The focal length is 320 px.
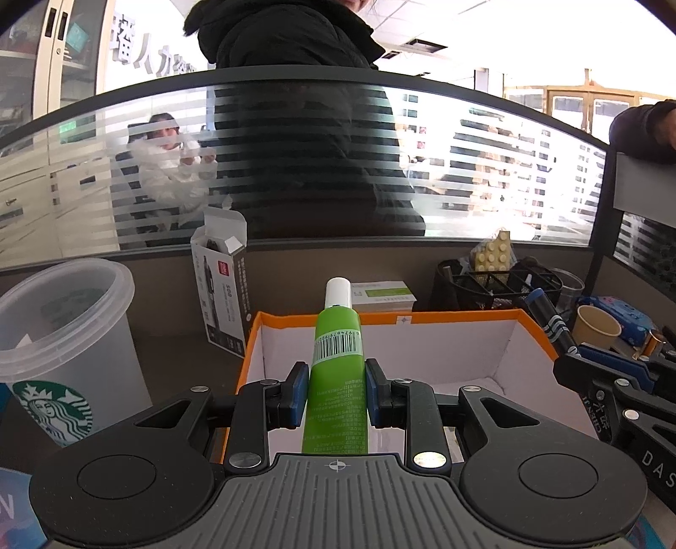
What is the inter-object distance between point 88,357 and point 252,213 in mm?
267

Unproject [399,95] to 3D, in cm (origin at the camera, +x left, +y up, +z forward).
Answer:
(-7.4, 24.4, 33.3)

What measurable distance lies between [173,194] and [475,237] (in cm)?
43.3

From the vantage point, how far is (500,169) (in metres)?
0.402

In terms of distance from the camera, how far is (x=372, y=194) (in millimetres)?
393

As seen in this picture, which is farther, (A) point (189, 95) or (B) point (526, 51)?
(B) point (526, 51)

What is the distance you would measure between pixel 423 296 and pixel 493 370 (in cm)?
15.7

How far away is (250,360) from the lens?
0.253 m

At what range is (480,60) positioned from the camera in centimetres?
366.5

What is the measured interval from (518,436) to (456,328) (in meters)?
0.270

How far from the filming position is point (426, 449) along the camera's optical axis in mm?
63

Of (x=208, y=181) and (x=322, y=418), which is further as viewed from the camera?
(x=208, y=181)

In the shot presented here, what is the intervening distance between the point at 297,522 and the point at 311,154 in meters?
0.374

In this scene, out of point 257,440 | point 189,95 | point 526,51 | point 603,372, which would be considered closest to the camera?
point 257,440

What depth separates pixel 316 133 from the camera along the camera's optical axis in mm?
343

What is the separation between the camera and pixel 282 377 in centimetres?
33.7

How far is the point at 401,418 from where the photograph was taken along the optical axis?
0.098 m

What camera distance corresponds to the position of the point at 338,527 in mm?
42

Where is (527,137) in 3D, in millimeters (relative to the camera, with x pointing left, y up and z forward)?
(-291, 240, 381)

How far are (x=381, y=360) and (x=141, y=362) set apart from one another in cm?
32.1

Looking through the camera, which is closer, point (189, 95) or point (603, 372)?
point (603, 372)

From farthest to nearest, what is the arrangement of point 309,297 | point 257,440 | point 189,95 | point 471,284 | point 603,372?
1. point 309,297
2. point 471,284
3. point 189,95
4. point 603,372
5. point 257,440

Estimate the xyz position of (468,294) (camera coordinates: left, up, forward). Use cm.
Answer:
(-15.9, -0.3, 36.6)
